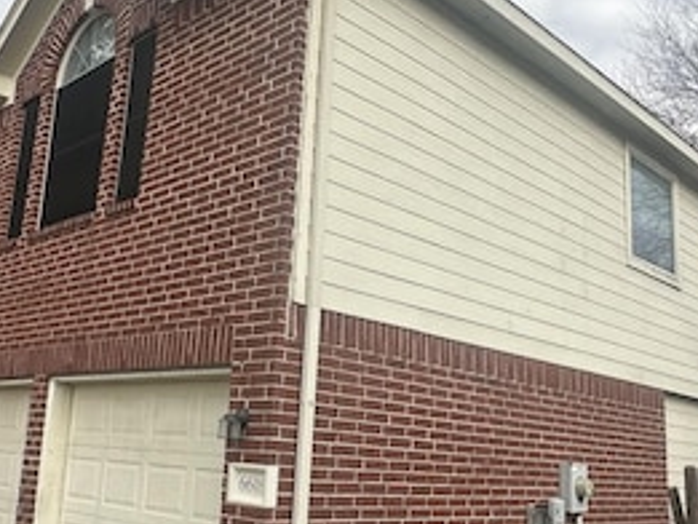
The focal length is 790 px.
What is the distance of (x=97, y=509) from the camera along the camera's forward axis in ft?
20.9

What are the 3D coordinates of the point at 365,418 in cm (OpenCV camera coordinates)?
(10, 108, 542)

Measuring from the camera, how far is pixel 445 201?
6496 mm

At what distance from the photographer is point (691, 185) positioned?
35.2 ft

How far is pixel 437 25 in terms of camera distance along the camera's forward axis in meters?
6.70

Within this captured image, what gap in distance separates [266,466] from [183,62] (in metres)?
3.45

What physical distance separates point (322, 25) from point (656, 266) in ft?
19.0

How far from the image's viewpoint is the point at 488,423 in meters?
6.48

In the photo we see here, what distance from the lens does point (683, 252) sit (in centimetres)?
1027

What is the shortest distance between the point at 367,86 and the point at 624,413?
4.72 metres

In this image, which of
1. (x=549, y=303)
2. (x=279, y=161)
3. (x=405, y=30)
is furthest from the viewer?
(x=549, y=303)

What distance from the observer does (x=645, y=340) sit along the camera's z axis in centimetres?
907

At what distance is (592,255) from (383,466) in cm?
397

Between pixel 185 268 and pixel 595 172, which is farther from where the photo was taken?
pixel 595 172

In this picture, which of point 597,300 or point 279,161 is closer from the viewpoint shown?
point 279,161

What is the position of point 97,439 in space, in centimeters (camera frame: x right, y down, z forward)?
(-214, 151, 656)

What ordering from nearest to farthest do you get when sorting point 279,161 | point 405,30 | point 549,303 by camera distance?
point 279,161 < point 405,30 < point 549,303

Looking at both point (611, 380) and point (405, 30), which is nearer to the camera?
point (405, 30)

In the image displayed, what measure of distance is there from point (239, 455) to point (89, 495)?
222 centimetres

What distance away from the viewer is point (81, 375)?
21.6ft

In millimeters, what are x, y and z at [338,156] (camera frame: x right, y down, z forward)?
(-89, -748, 5581)

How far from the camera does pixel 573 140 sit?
8385 millimetres

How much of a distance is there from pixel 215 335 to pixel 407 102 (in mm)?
2415
